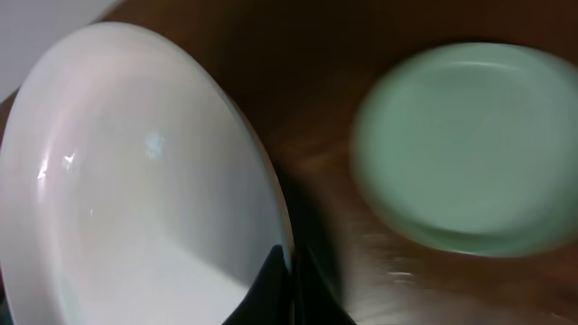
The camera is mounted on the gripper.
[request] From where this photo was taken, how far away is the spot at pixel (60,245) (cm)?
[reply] 14.2
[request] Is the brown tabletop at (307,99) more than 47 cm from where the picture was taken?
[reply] no
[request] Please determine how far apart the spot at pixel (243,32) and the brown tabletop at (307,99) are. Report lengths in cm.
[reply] 11.6
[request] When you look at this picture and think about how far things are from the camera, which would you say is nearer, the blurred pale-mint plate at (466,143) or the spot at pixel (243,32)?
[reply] blurred pale-mint plate at (466,143)
